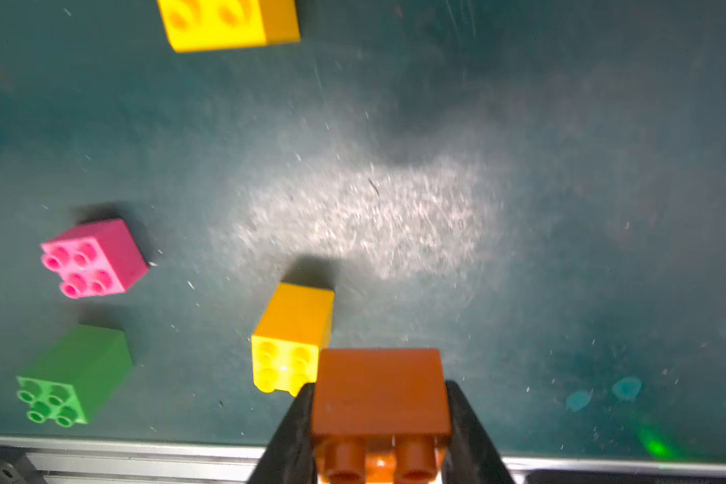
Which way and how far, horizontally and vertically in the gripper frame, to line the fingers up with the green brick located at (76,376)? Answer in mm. 166 left / 77 down
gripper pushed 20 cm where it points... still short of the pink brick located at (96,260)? No.
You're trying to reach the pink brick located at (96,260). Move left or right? left
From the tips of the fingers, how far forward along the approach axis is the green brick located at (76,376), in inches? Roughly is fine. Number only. 3
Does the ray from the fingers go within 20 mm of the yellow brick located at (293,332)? No.
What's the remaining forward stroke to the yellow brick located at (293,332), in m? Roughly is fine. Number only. 0.06
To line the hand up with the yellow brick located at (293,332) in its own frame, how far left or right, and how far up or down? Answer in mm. 37 left / 36 down
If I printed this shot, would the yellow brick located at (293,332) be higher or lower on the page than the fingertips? Higher.
